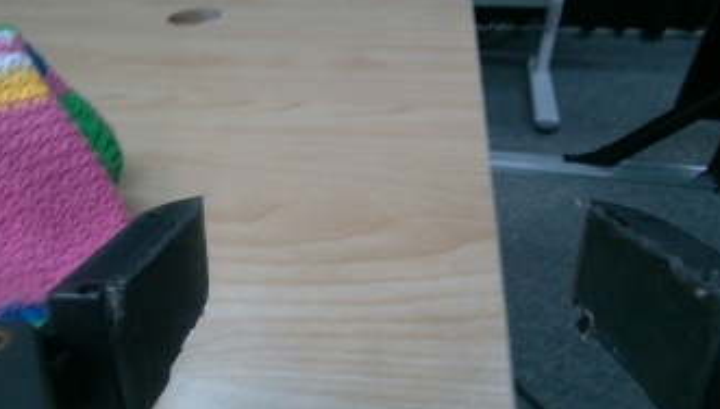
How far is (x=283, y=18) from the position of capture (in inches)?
16.74

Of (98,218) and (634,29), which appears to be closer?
(98,218)

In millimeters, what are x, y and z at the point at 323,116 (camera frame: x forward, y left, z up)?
(279, 22, 52)

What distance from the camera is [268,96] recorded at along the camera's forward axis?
0.301 meters

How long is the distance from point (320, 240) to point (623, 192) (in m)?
1.265

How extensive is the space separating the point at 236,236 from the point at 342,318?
63 mm

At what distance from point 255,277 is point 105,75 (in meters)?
0.245

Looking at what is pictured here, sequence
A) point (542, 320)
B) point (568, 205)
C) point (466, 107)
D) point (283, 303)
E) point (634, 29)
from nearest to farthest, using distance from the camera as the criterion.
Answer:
point (283, 303) → point (466, 107) → point (542, 320) → point (568, 205) → point (634, 29)

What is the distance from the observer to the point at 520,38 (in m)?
2.117

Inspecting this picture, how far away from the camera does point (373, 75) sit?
32.4cm

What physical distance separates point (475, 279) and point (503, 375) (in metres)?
0.040

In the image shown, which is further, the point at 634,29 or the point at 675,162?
the point at 634,29

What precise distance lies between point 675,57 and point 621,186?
102.0 cm

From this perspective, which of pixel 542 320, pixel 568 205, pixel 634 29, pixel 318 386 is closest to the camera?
pixel 318 386

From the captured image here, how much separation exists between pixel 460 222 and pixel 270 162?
3.99 inches

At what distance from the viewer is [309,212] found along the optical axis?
211 millimetres

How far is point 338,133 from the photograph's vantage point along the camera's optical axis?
26.4 cm

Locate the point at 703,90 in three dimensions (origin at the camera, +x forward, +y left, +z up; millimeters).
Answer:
(1194, -850, 283)

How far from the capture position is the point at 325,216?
0.208 meters

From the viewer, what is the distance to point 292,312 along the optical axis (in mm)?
167

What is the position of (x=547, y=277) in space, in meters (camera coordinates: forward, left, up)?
(1.026, -0.399, -0.156)

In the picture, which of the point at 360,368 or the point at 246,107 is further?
the point at 246,107

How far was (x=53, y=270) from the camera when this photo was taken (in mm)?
156
